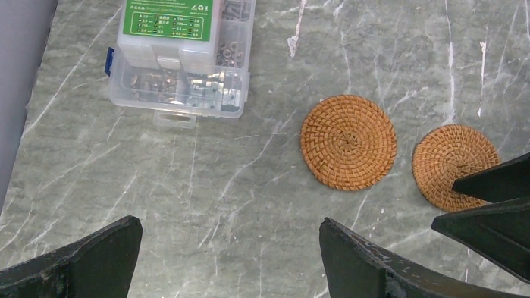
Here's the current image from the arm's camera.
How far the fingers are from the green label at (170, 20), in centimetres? 21.6cm.
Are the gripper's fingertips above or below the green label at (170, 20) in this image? Below.
